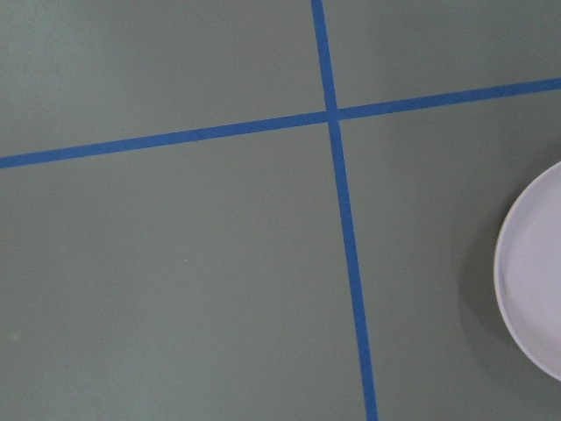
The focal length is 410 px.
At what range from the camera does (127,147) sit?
0.366 m

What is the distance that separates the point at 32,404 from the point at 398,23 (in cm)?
47.5

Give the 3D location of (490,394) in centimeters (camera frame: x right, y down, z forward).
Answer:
(18.9, 16.4, 36.5)

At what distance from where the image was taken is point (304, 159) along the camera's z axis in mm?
367

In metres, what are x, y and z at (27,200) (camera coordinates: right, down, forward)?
(-0.226, -0.011, 0.363)

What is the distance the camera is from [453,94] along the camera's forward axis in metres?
0.370

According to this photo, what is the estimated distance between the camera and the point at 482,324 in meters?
0.366

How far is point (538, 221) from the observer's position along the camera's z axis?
14.17 inches

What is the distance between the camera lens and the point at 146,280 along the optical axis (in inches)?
14.32

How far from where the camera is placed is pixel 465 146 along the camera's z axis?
1.211ft

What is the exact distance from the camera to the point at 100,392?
362mm

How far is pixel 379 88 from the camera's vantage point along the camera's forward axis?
36.9 centimetres

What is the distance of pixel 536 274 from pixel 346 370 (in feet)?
0.622

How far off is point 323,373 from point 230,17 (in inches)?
13.03

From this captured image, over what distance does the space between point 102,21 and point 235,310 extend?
0.286 meters

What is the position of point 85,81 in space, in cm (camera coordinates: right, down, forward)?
(-17.5, -11.8, 36.5)

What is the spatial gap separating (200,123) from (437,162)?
21.8 cm

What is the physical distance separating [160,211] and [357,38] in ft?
0.777
